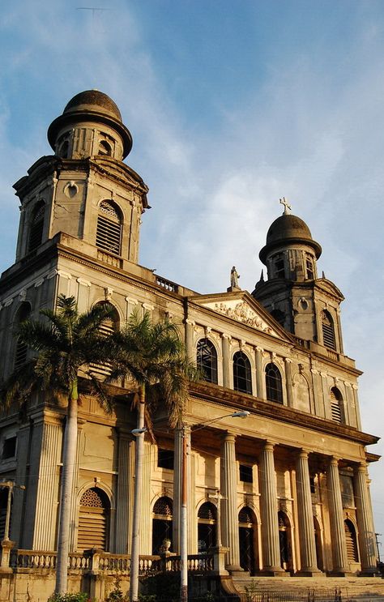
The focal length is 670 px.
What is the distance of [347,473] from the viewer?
40969mm

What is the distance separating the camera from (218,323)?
3566 cm

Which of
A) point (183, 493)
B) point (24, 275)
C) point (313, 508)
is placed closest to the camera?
point (183, 493)

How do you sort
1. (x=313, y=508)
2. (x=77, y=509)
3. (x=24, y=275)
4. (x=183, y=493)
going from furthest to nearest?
(x=313, y=508)
(x=24, y=275)
(x=77, y=509)
(x=183, y=493)

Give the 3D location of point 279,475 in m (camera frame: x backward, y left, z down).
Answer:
(-35.97, -4.64, 9.28)

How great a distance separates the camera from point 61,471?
26.0 m

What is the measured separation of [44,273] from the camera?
30203 millimetres

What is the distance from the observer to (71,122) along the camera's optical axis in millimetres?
36969

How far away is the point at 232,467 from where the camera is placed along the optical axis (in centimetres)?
2944

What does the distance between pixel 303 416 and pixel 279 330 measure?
6657mm

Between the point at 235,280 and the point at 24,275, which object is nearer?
the point at 24,275

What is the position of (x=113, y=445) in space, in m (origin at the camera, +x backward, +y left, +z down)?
(-28.62, 3.35, 6.12)

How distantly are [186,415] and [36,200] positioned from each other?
13979mm

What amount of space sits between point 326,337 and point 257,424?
15218mm

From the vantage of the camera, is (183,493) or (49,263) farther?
(49,263)

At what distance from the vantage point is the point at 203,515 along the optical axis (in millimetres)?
31531

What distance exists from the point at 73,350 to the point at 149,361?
3.05 meters

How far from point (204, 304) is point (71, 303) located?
39.9ft

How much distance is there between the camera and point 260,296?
4731cm

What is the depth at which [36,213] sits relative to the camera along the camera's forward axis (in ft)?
113

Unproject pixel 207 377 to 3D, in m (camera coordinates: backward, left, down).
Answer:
(-34.53, -0.81, 3.94)

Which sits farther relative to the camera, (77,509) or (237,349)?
(237,349)

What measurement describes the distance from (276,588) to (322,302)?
22976 millimetres
